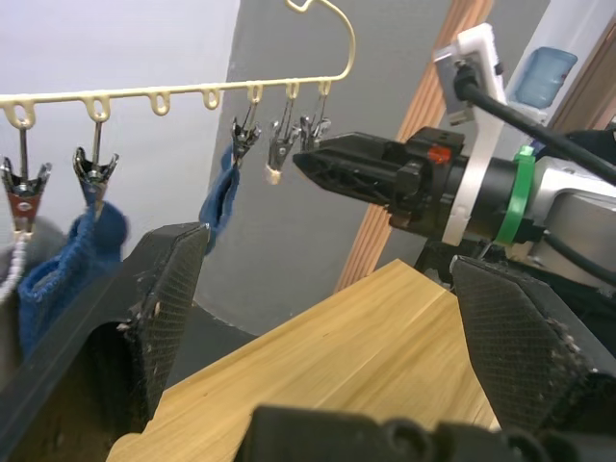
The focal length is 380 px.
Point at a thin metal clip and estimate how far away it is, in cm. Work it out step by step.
Location: (248, 137)
Edge pixels: (232, 135), (260, 133)
Size in the image = √((260 − 232)² + (135 − 133)²) = 28 px
Actual size ≈ 1.6 cm
Distance = focal length × actual size ÷ size in the image = 380 × 1.6 ÷ 28 = 21.7 cm
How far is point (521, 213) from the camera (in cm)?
20.7
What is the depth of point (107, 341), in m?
0.061
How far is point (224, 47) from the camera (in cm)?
86.2
